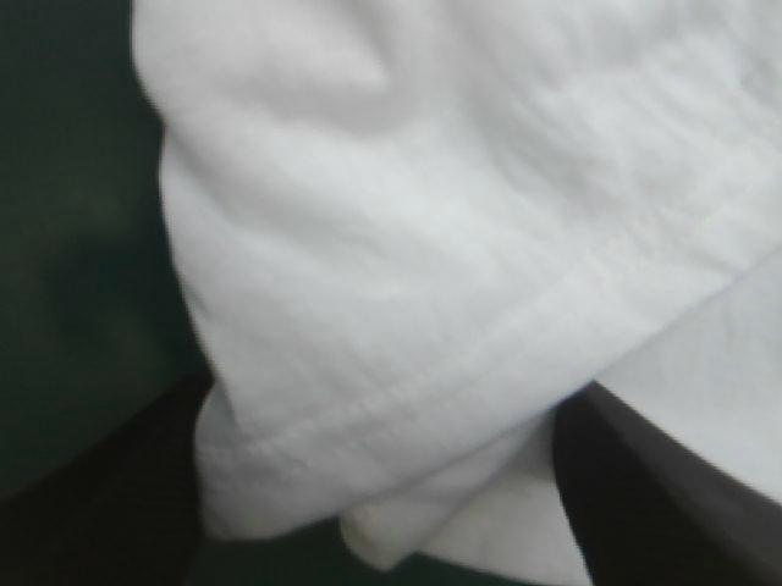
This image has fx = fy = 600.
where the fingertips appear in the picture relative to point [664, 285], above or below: Below.
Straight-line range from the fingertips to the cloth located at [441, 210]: 44 mm.
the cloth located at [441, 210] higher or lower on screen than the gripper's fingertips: Higher.
